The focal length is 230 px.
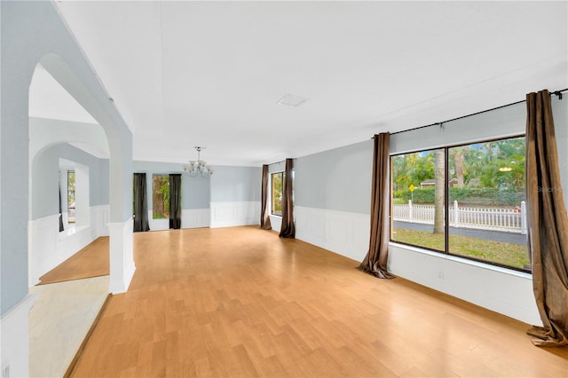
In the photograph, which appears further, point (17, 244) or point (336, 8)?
point (336, 8)

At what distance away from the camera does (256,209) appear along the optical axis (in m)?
9.34

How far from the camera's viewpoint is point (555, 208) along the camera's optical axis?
227 cm

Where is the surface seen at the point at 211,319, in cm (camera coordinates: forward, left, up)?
(258, 80, -145)

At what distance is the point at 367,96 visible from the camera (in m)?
2.88

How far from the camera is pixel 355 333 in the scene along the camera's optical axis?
2.35m

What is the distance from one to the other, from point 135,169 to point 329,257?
6.74 m

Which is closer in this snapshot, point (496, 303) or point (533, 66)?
point (533, 66)

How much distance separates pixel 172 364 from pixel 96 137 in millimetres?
3672

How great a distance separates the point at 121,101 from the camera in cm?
288

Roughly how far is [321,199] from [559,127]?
400 cm

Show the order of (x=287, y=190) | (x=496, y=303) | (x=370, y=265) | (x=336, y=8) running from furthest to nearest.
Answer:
(x=287, y=190), (x=370, y=265), (x=496, y=303), (x=336, y=8)

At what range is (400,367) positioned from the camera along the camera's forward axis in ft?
6.25

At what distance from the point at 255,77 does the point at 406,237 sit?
11.5 feet

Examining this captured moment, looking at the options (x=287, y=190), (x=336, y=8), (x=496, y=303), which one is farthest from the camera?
(x=287, y=190)

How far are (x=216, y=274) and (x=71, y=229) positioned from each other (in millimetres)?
4579

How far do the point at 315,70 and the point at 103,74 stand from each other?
2044 mm

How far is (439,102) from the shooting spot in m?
2.95

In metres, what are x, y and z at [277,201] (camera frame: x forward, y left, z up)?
(8.48, 0.24, -0.47)

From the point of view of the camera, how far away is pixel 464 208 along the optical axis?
11.2 ft

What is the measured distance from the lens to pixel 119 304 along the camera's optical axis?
9.52 feet

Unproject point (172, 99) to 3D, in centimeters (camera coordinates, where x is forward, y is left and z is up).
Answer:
(298, 142, 114)

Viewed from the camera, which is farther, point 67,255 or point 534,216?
point 67,255
